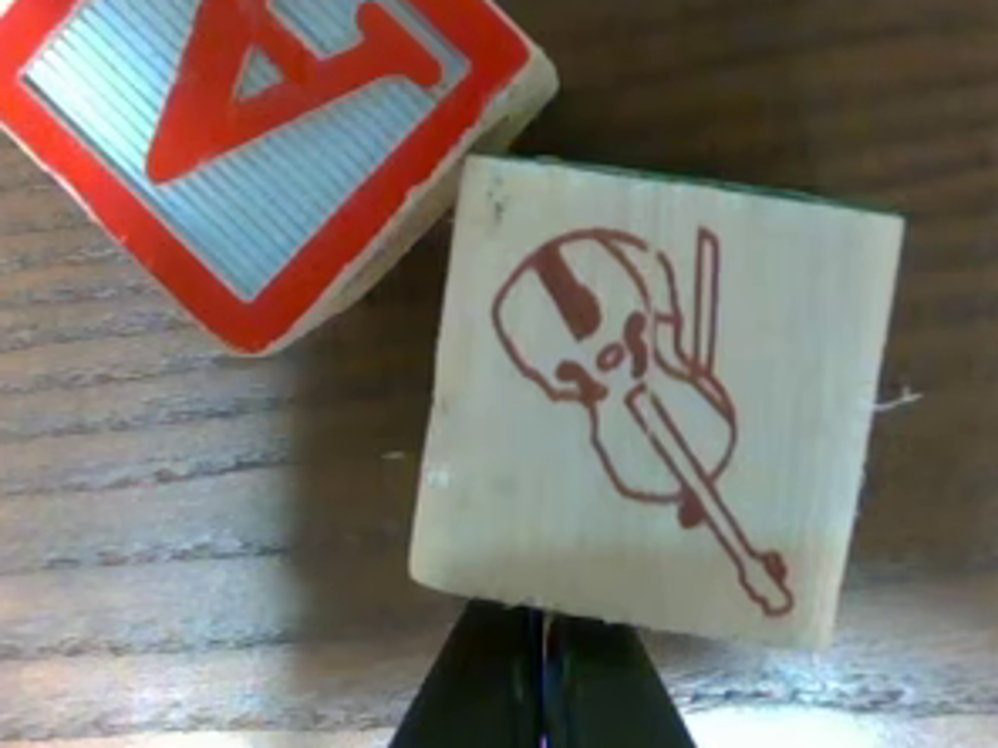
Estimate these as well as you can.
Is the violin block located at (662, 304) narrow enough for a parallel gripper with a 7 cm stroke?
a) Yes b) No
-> a) Yes
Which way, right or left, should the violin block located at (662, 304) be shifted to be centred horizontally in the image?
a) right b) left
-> b) left
